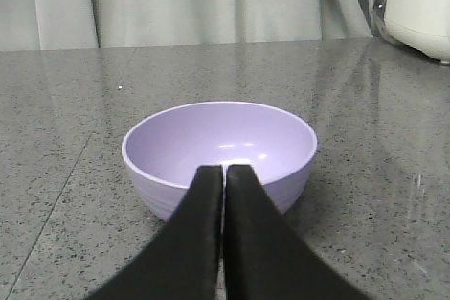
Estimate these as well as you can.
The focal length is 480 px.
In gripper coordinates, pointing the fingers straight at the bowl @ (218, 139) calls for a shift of 0.003m left and 0.113m down.
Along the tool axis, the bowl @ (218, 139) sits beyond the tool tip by 0.243m.
